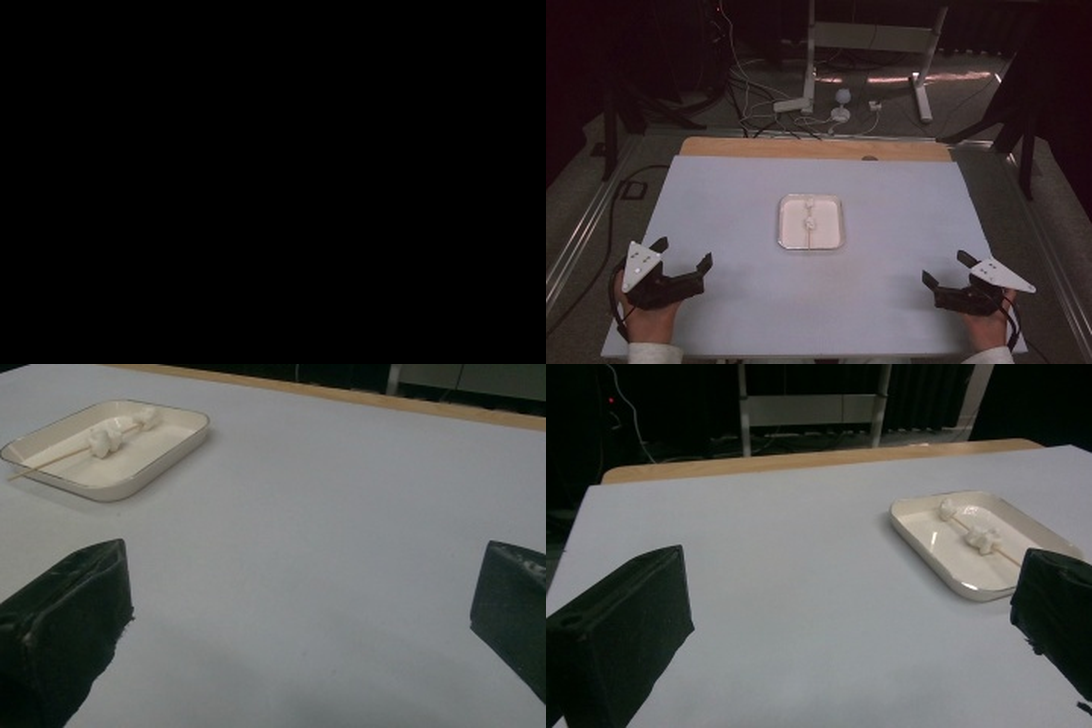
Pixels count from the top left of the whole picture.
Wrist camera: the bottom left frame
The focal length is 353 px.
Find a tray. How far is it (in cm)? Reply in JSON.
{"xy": [167, 453], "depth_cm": 29.3}
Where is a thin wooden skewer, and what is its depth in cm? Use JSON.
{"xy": [50, 461], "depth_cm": 32.2}
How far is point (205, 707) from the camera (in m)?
0.15
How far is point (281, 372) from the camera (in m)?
1.88
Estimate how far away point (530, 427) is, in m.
0.39
